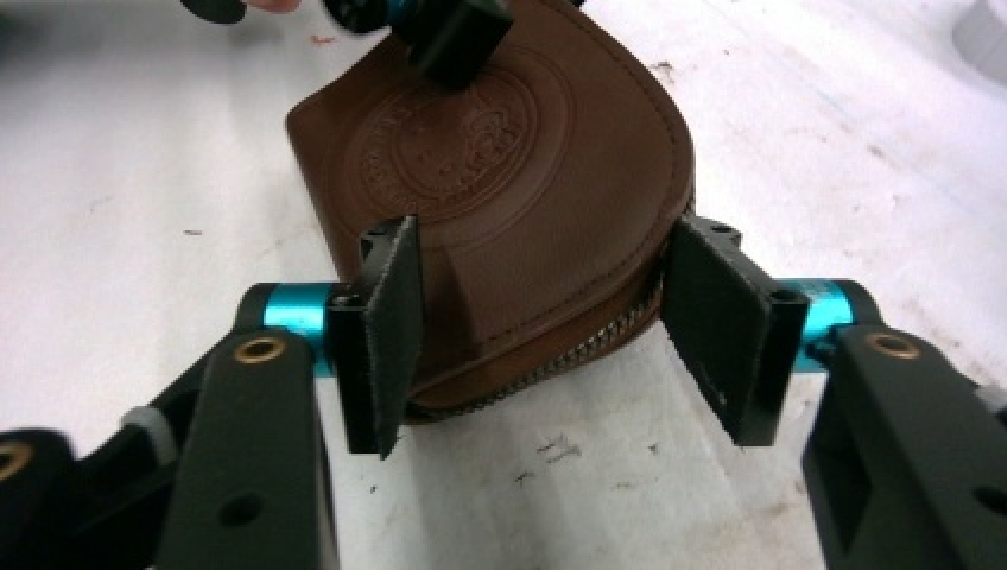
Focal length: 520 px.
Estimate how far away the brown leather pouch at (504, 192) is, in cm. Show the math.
Actual span ≈ 8.1 cm
Opposite edges: (335, 264), (681, 118)
Span in pixels = √((681 − 335)² + (264 − 118)²) = 376 px
Distance from the camera = focal length × actual span ÷ span in pixels = 520 × 8.1 ÷ 376 = 11.2 cm
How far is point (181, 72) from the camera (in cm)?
20.5
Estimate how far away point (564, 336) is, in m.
0.094
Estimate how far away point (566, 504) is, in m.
0.108
